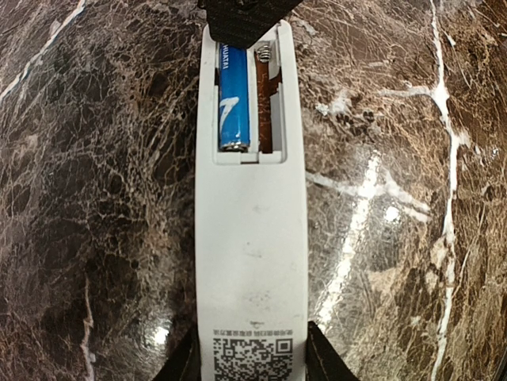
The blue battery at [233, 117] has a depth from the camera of 8.8 centimetres.
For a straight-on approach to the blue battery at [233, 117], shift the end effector 0.7 centimetres to the left and 7.4 centimetres up.
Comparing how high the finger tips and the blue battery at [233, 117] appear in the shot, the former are lower.
